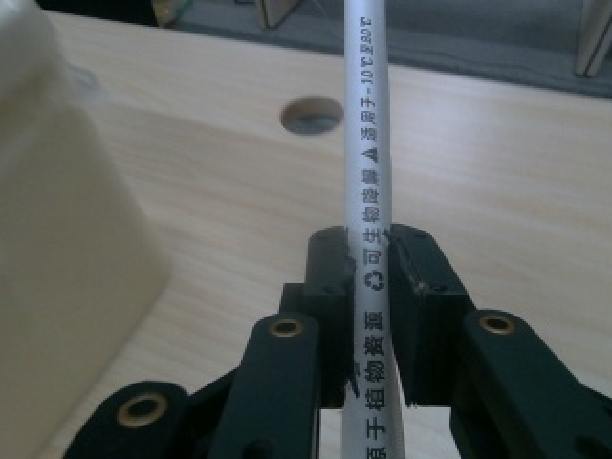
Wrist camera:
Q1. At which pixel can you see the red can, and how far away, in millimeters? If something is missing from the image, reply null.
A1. null

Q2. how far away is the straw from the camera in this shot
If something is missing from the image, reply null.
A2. 101 millimeters or so.

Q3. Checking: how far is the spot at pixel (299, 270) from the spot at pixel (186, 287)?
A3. Roughly 65 millimeters.

